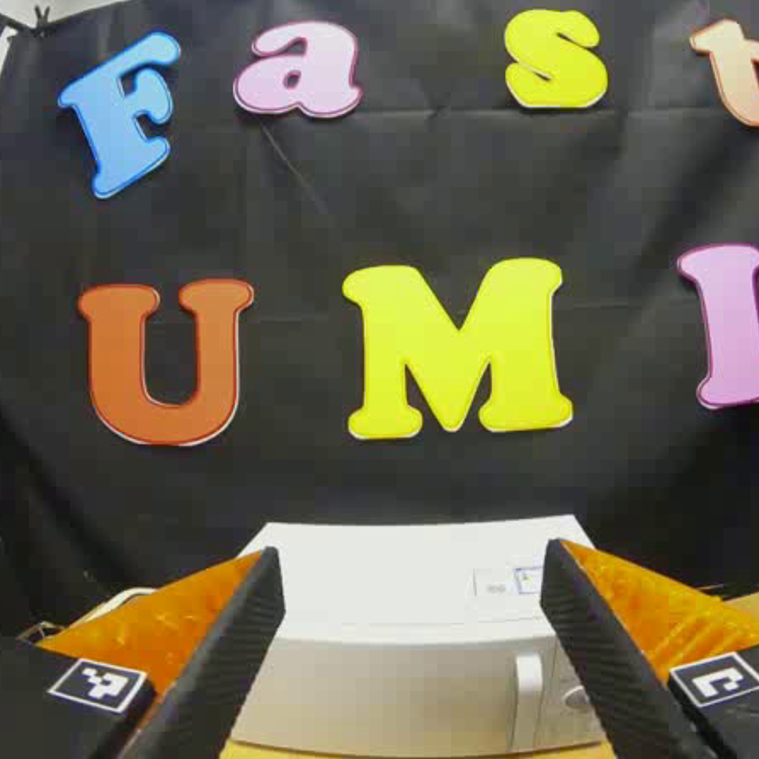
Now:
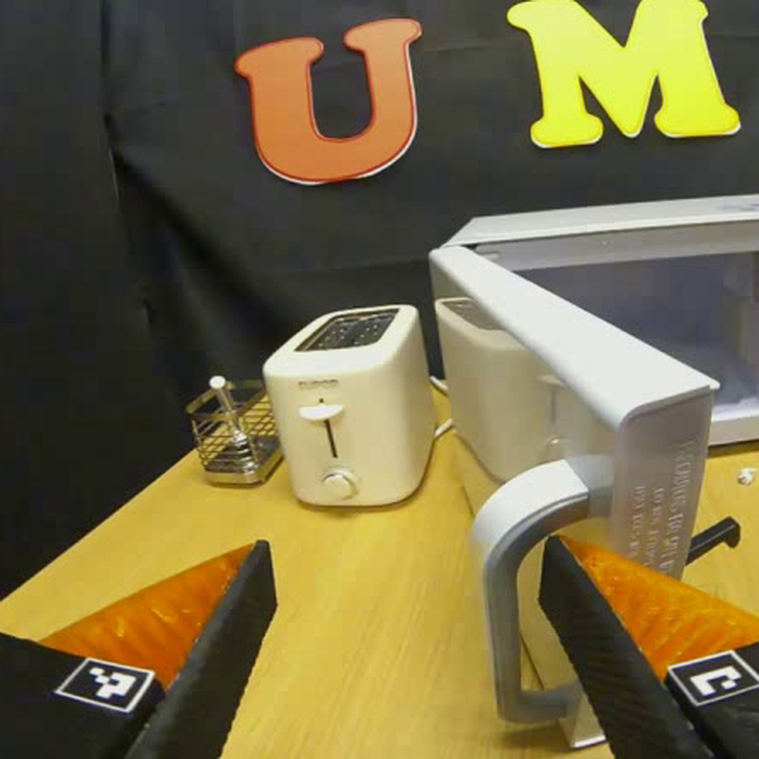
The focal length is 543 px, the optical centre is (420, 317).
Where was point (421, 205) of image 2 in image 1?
[245, 478]
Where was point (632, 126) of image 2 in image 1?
[453, 420]
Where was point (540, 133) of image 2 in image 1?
[357, 424]
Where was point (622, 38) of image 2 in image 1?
[459, 317]
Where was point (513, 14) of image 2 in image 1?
[348, 284]
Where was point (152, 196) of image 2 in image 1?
[2, 420]
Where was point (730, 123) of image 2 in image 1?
[562, 414]
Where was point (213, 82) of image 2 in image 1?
[59, 313]
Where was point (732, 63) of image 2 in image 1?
[576, 344]
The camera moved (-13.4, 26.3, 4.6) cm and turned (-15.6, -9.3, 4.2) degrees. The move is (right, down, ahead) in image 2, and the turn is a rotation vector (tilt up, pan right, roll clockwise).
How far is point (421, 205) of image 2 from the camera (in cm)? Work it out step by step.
Match in image 1: (245, 478)
Lens distortion: too large to triangulate
Estimated depth ≈ 79.2 cm
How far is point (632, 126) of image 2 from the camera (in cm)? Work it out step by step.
Match in image 1: (453, 420)
Lens distortion: too large to triangulate
Estimated depth ≈ 72.8 cm
